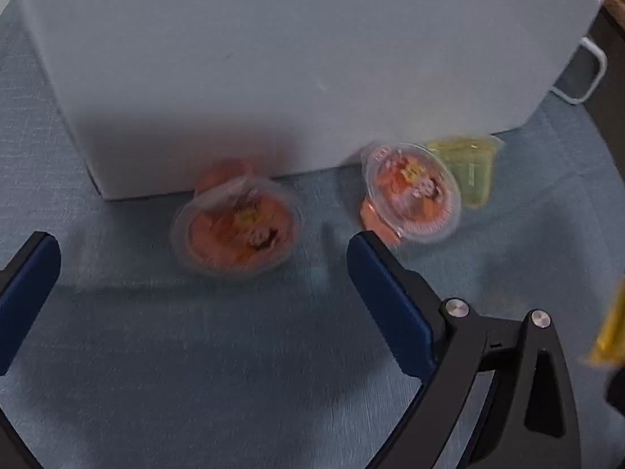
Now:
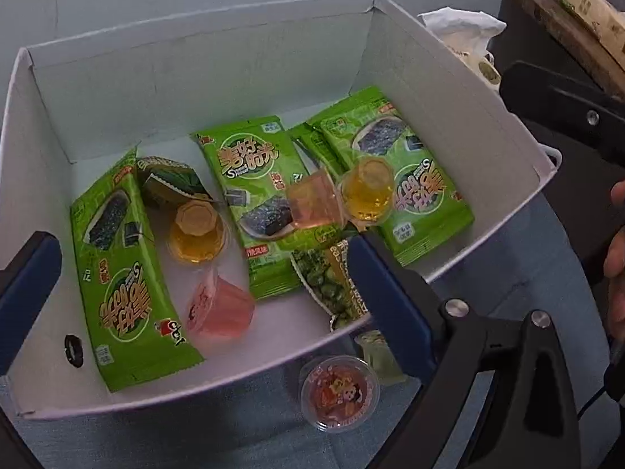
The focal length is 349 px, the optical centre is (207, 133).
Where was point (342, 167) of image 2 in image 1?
hidden
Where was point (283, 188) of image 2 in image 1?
hidden
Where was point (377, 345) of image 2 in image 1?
[450, 144]
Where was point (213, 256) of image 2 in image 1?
hidden
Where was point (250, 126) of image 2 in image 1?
out of view
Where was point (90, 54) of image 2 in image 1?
out of view
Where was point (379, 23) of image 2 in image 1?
out of view
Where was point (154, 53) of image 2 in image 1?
out of view
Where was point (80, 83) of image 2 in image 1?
out of view
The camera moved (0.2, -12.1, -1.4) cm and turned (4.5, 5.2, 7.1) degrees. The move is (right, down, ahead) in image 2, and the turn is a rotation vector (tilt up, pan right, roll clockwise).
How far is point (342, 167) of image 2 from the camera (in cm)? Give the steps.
In image 1: hidden, so can't triangulate
Estimated depth ≈ 25.4 cm
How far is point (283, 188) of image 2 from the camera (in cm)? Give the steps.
In image 1: hidden, so can't triangulate
Estimated depth ≈ 24.7 cm
